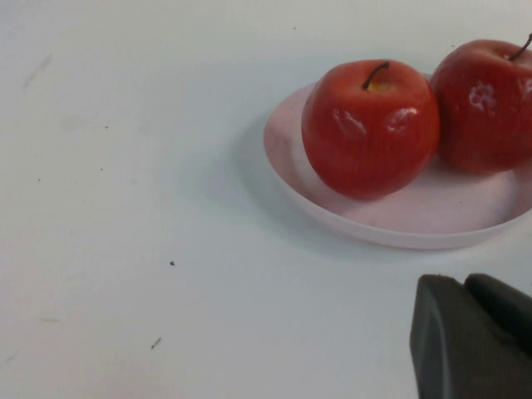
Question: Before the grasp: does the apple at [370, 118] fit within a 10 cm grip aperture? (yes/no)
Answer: Yes

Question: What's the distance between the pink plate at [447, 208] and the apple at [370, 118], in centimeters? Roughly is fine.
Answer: Around 8 cm, point to point.

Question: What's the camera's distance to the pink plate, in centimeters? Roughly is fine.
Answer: Maybe 31 cm.

